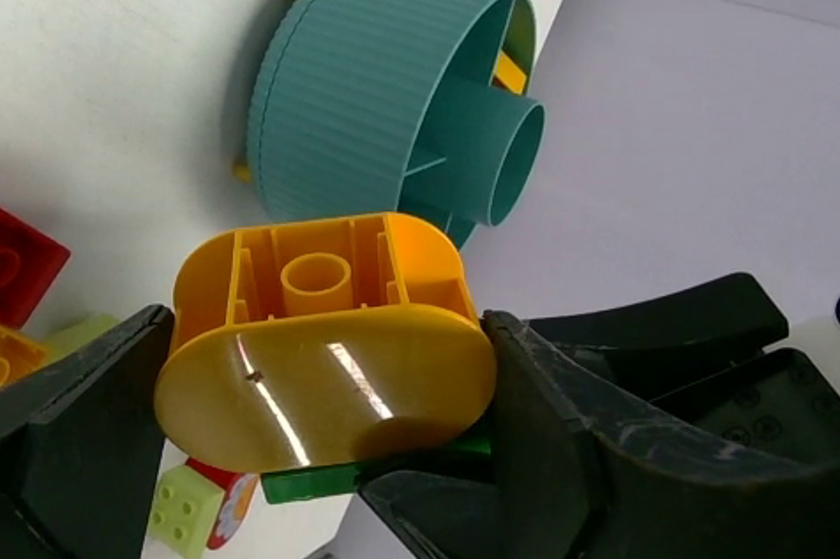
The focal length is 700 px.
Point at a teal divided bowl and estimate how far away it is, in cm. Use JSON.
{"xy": [376, 108], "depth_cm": 27.0}
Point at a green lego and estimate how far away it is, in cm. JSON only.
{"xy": [187, 499], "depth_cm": 38.4}
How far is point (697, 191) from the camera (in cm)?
71.6
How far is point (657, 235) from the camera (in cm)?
72.6
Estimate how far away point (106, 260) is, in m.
0.29
